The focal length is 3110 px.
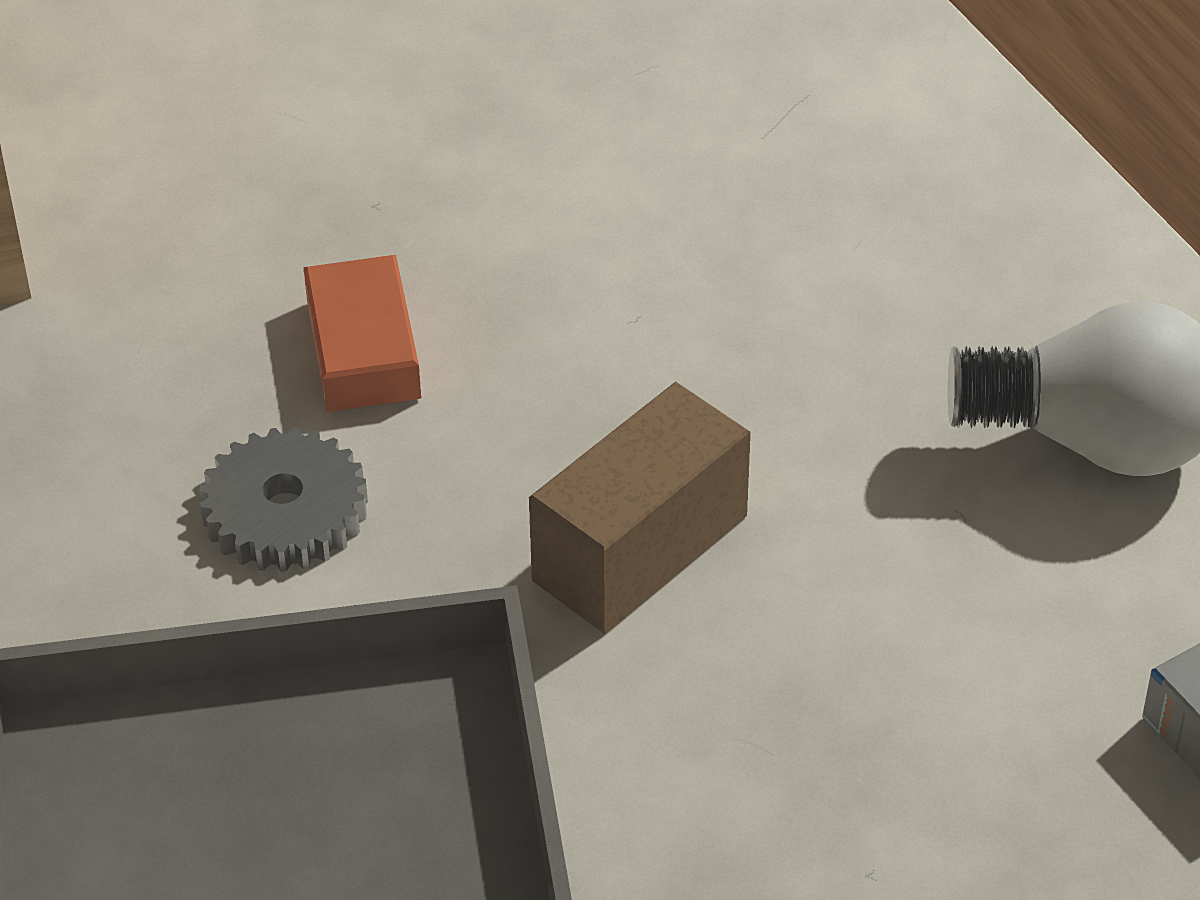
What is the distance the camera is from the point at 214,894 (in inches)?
33.98

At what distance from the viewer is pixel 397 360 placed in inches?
38.53

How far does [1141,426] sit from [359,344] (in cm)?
24.5

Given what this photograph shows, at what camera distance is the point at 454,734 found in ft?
2.950

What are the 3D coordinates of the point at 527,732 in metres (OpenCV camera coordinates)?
(-0.020, 0.079, 0.874)

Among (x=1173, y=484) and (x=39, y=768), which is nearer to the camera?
(x=39, y=768)

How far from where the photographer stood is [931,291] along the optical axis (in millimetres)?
1023

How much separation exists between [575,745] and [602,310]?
0.579ft

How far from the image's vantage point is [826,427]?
0.983m

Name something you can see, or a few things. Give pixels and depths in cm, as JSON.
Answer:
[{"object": "gear", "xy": [294, 522], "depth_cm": 94.6}, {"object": "box", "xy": [639, 506], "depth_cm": 90.8}]

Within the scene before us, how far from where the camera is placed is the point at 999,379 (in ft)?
3.110

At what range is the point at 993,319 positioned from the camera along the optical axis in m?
1.014

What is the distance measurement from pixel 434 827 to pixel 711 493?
134 mm

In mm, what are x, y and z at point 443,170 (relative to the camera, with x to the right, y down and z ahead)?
(-53, -96, 1063)

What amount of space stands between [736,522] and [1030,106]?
0.220m

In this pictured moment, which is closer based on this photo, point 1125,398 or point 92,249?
point 1125,398

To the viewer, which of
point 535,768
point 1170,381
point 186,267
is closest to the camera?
point 535,768

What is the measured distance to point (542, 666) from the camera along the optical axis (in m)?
0.920
